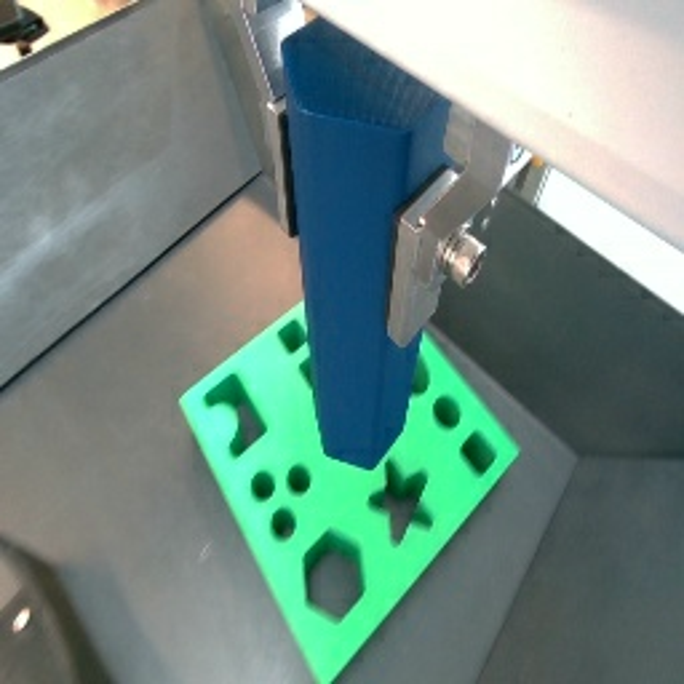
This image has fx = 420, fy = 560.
Q: Estimate how far the surface at 38,541 lies from the surface at 118,172 in the physical scene.
A: approx 32.3 cm
Q: What's the distance from my viewpoint to the surface at 38,541?
A: Somewhere near 39.0 cm.
Q: In this picture, how far from the camera is the surface at 124,97?
A: Its depth is about 51.4 cm.
Q: What's the distance to the surface at 343,551 from the camera position?
A: I'd estimate 37.7 cm.
Q: Camera distance of the surface at 351,519?
A: 35.5 cm, roughly.
Q: Please report the distance between the lens and the surface at 220,519.
A: It's 40.2 cm away.
Q: Could you check if the surface at 22,599 is closer to the camera than 60 cm? Write 1 for yes and 0 for no.
A: 1
Q: Checking: how far is the surface at 118,172 from my camera right now?
A: Its depth is about 51.3 cm.
